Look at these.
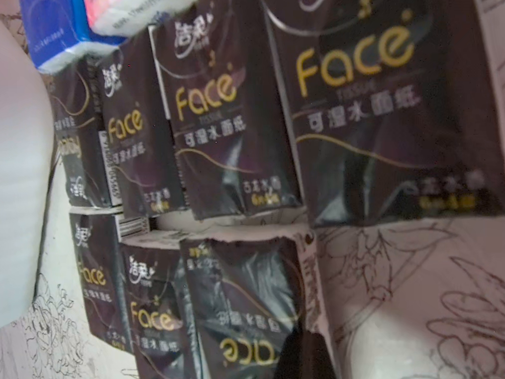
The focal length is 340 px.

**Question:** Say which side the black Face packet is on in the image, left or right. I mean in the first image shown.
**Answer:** left

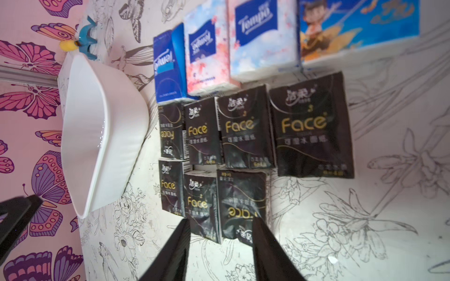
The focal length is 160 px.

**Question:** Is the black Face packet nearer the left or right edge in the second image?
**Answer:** right

